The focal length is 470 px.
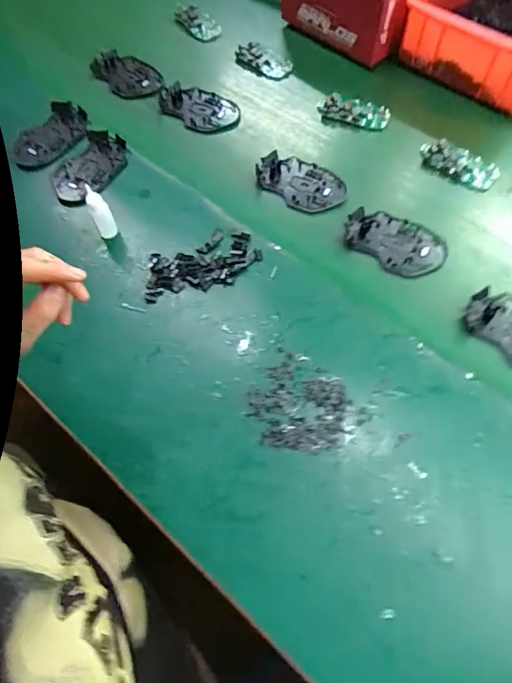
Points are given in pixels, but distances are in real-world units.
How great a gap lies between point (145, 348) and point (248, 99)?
0.426 metres

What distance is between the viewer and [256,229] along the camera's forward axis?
56.7 centimetres

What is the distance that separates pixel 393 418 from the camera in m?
0.457

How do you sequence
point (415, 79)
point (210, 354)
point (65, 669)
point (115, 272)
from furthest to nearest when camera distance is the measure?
point (415, 79) → point (115, 272) → point (210, 354) → point (65, 669)

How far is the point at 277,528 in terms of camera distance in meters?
0.419

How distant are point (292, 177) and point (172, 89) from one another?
24.0 centimetres

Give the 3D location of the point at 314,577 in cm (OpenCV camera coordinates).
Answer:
(4.9, 19.8, 39.9)

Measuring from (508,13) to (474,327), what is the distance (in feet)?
1.781

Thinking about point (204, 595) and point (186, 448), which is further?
point (204, 595)

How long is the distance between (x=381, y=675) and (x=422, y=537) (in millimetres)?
110

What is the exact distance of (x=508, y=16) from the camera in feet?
2.341

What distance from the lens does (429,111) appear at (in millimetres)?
702

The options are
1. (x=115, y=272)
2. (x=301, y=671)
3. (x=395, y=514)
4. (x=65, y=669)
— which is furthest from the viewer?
(x=115, y=272)

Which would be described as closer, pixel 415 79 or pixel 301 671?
pixel 301 671

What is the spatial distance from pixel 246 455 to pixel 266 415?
0.042 metres

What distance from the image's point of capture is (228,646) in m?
0.585

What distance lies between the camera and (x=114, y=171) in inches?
24.16

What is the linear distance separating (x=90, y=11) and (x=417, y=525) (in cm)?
97.2

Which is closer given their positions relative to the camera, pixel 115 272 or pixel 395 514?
pixel 395 514

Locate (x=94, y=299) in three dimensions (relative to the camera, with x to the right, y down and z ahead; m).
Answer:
(-0.181, -0.047, 0.534)

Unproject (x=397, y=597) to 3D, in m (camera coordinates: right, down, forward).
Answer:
(0.115, 0.209, 0.388)

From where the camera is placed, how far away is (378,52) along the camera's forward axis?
69.0cm

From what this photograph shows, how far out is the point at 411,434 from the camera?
17.72 inches
